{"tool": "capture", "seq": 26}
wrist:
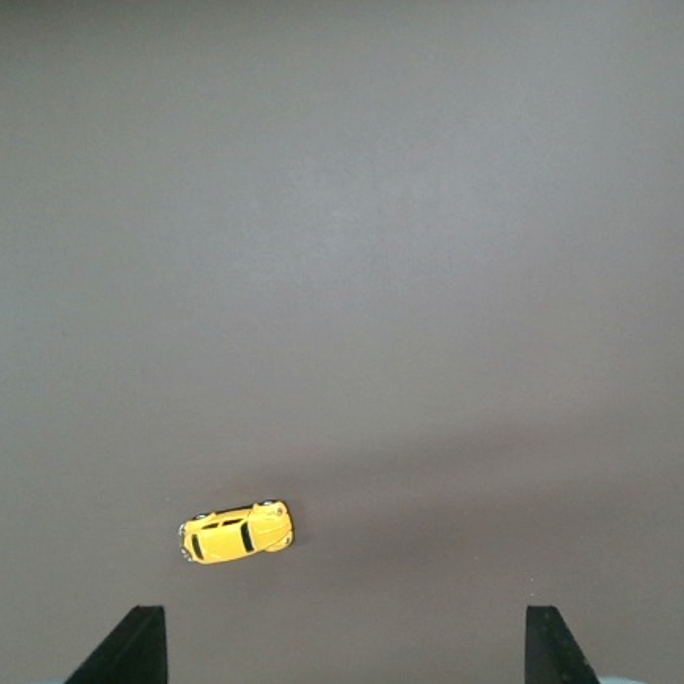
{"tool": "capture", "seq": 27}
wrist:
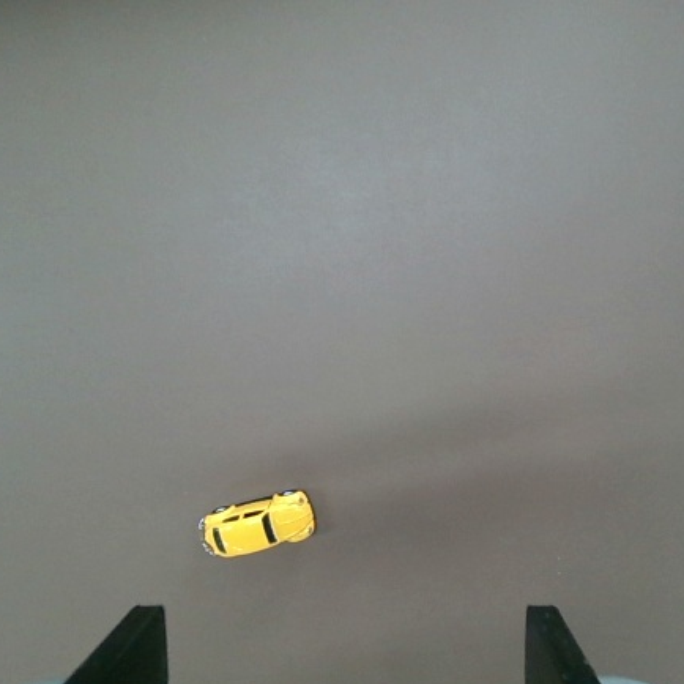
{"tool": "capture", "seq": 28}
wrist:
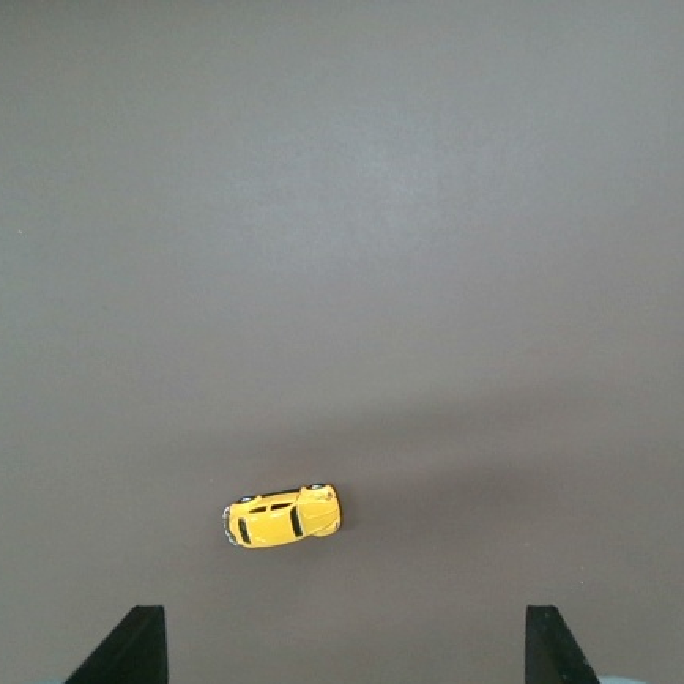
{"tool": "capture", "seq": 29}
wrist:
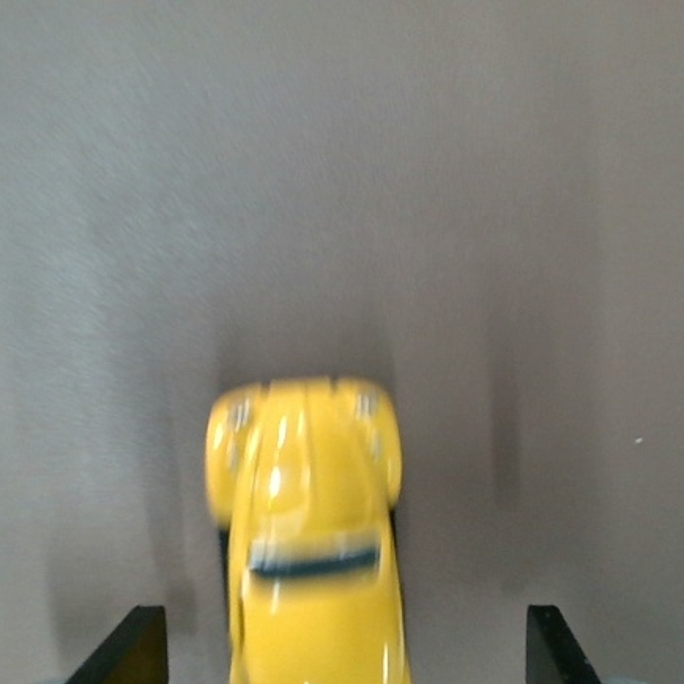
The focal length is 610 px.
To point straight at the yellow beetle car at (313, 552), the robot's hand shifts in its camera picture up.
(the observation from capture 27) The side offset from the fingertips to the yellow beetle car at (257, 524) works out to 4.3 in left.
